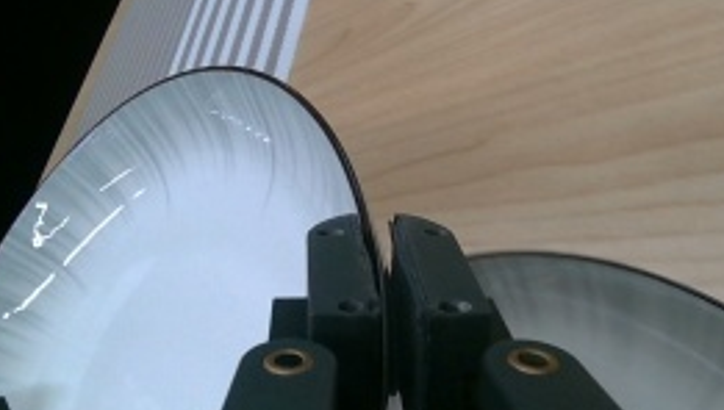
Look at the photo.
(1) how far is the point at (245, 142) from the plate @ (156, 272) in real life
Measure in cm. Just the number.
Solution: 5.0
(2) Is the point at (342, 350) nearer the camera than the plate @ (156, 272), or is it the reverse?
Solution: point at (342, 350)
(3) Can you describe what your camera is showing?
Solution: My black gripper jaws are at the rim of a tilted white dish with a dark edge, with another dark-rimmed dish to the right on a light wood-grain surface and a striped area behind.
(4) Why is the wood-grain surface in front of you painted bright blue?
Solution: It isn't blue; it's light tan.
